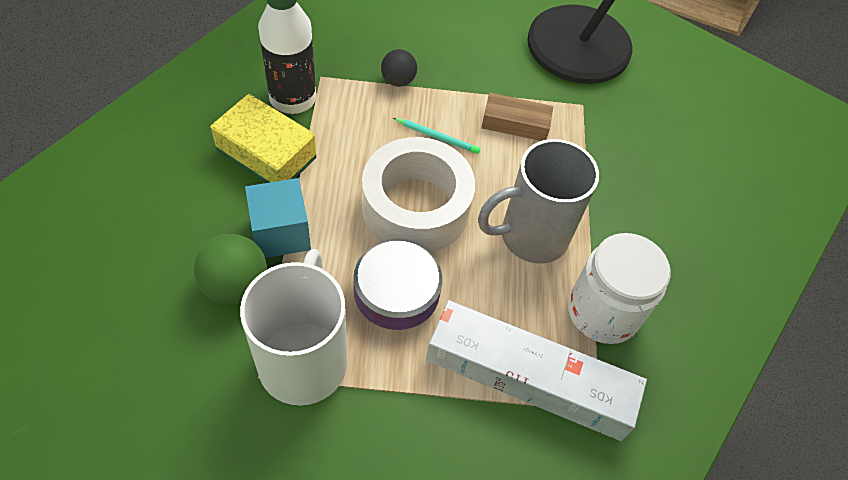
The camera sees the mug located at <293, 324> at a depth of 0.692 m.
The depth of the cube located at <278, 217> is 0.697 m.
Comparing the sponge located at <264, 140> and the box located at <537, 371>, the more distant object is the sponge.
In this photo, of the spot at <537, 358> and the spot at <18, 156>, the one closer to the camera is the spot at <537, 358>.
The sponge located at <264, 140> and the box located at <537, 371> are 0.364 m apart.
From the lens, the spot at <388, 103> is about 0.854 m away.
